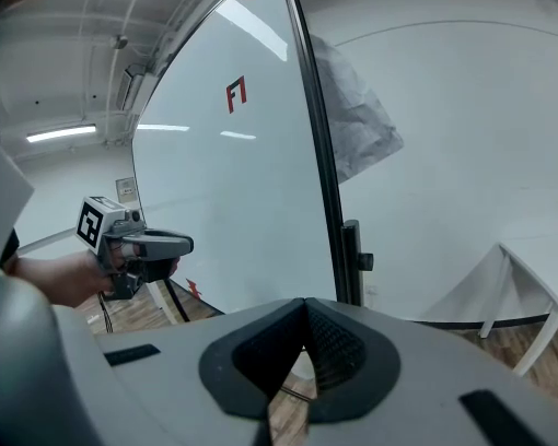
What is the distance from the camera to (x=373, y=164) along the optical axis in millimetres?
195

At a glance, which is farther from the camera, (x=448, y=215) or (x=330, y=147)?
(x=448, y=215)

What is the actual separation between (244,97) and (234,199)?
18.8 cm

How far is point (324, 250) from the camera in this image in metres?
0.237

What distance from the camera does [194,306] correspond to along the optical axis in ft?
6.462

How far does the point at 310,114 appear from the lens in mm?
190

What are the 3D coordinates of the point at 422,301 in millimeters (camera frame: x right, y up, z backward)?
(1010, -576, -853)

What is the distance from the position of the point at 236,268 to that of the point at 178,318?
198.3 cm

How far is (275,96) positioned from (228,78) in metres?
0.136

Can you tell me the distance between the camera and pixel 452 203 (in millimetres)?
635

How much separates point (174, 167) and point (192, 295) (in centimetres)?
59.2

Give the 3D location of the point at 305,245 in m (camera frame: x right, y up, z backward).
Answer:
(0.042, -0.035, -0.254)

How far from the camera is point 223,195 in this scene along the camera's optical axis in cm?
34.3

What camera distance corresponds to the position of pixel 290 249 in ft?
0.902

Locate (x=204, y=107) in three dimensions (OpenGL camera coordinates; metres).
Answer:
(-0.174, 0.254, -0.315)

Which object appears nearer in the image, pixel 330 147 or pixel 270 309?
pixel 270 309

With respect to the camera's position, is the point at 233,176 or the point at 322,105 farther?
the point at 233,176

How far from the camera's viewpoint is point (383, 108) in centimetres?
16.3

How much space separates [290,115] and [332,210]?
0.481 feet

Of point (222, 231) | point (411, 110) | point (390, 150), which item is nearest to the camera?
point (390, 150)

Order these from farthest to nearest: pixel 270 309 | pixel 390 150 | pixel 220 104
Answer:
pixel 220 104 → pixel 390 150 → pixel 270 309

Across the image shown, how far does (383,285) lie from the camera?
1008mm

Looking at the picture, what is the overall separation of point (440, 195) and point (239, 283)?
109.2cm
